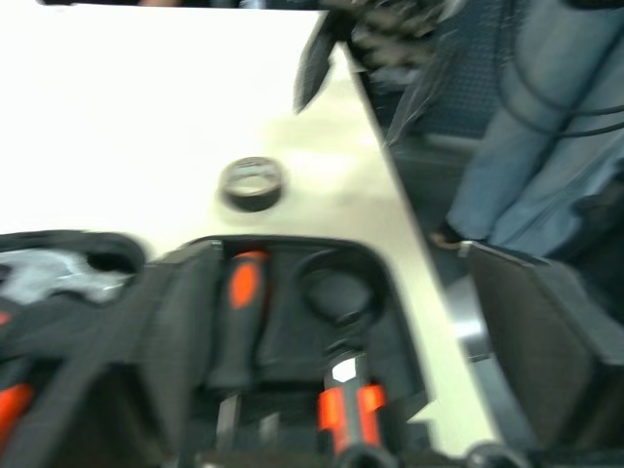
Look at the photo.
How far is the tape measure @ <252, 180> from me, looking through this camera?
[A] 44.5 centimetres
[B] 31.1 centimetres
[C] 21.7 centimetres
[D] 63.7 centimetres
[B] 31.1 centimetres

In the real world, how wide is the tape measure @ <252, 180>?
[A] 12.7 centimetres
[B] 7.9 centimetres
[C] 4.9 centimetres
[C] 4.9 centimetres

